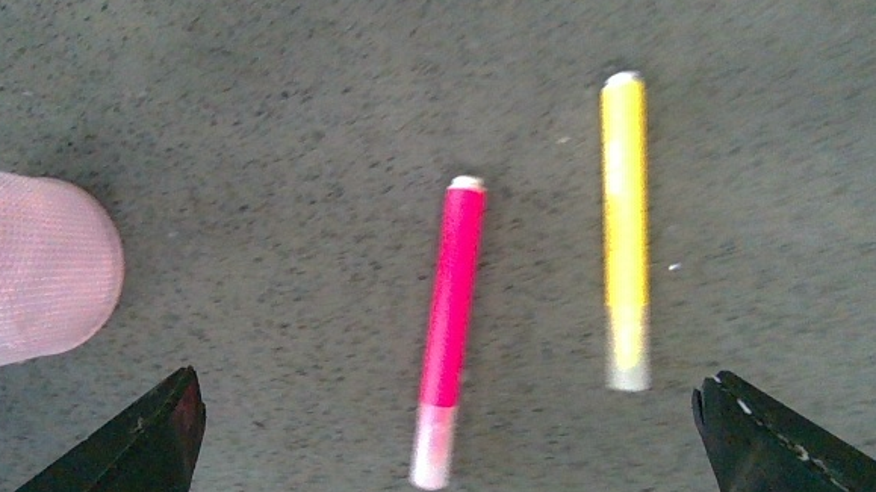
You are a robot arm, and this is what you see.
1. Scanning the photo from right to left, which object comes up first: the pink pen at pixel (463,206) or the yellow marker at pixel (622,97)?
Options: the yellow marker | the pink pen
the yellow marker
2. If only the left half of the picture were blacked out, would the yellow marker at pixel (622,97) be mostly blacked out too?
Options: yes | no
no
